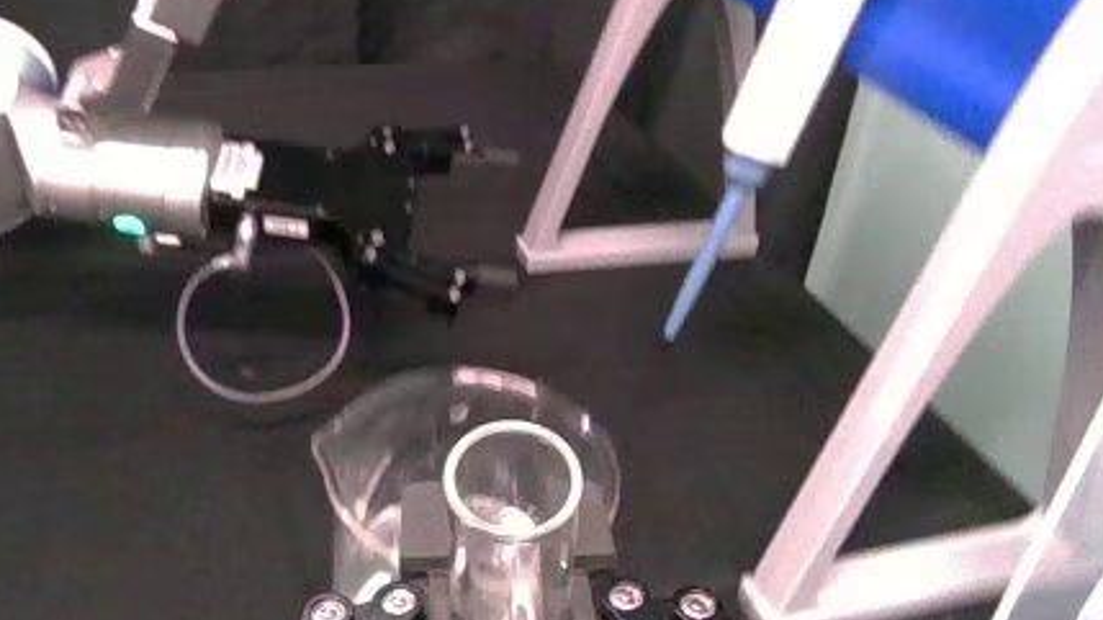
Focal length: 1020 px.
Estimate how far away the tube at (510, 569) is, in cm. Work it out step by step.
Actual size: about 1.6 cm
Opposite edges: (451, 569), (569, 569)
Size in pixels = 569 - 451 = 118 px
Depth = focal length * actual size / size in pixels = 1020 * 1.6 / 118 = 13.8 cm
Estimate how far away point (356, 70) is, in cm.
91.5
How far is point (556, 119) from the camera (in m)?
0.855
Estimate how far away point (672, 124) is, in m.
1.009
